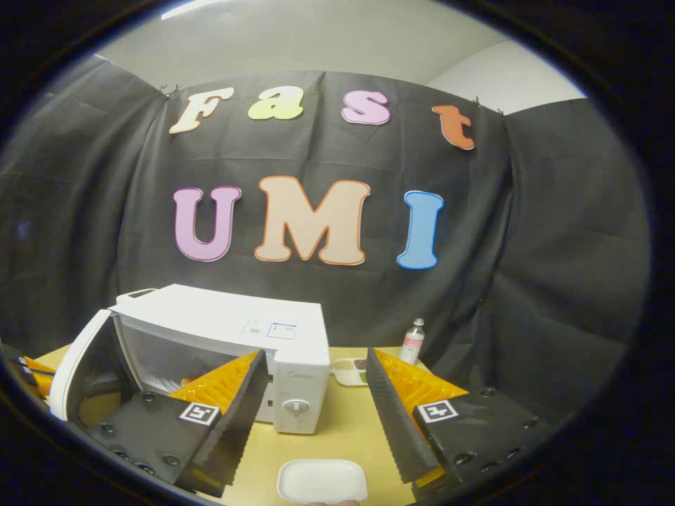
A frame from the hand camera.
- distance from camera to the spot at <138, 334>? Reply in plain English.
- The spot at <138, 334> has a depth from the camera of 30.6cm.
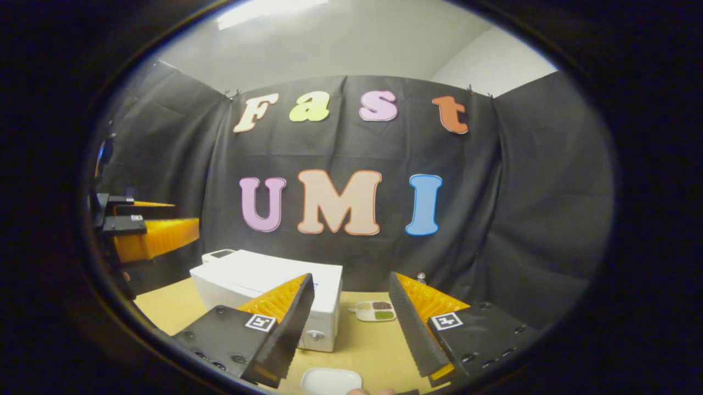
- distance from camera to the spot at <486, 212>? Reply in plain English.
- The spot at <486, 212> has a depth from the camera of 71.8cm.
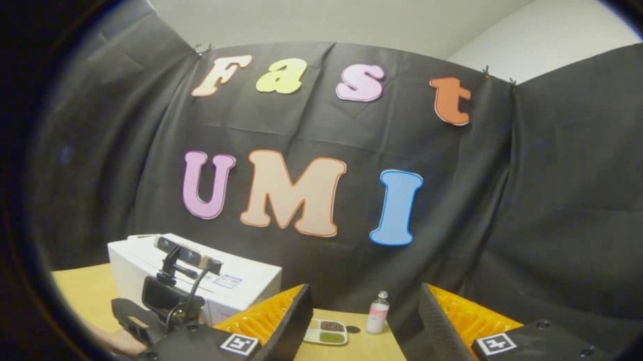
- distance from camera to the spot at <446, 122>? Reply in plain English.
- The spot at <446, 122> has a depth from the camera of 78.2cm.
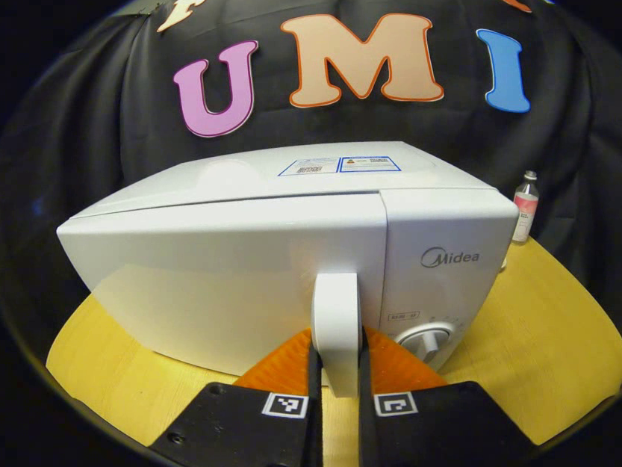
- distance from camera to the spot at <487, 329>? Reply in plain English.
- The spot at <487, 329> has a depth from the camera of 23.1cm.
